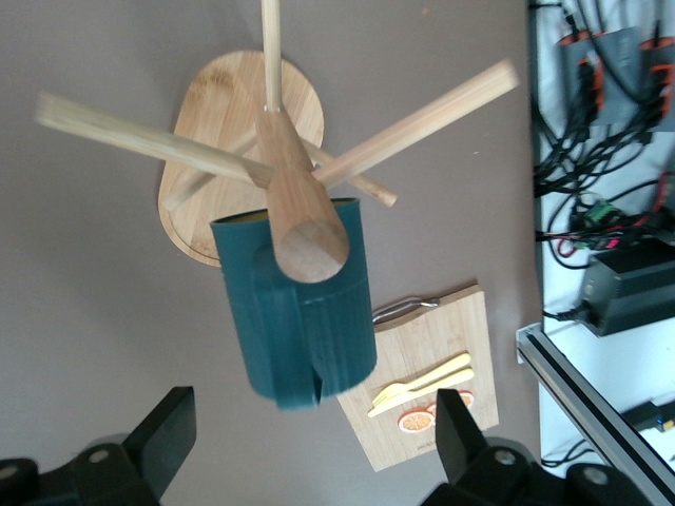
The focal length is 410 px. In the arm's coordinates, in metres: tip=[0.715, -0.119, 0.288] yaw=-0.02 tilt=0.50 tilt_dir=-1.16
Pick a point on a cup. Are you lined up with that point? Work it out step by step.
Cup: pixel (306, 334)
Going straight down, the gripper lands at: (308, 383)
Gap right in the image ≈ 0.002 m
Gap up in the image ≈ 0.020 m
Image right, in the arm's axes = (cos(yaw), sin(yaw)) = (cos(-0.02), sin(-0.02)) = (1.000, -0.020)
Image up, in the arm's axes = (-sin(yaw), cos(yaw)) = (0.020, 1.000)
Move = gap right × image right + gap up × image up = 0.002 × (1.000, -0.020) + 0.020 × (0.020, 1.000) = (0.002, 0.020) m
Goal = tip + move = (0.715, -0.119) + (0.002, 0.020) = (0.717, -0.099) m
Length of the move = √(0.002² + 0.020²) = 0.02010 m
Lined up (within 0.02 m)? 0.02010 ≥ 0.02, so no
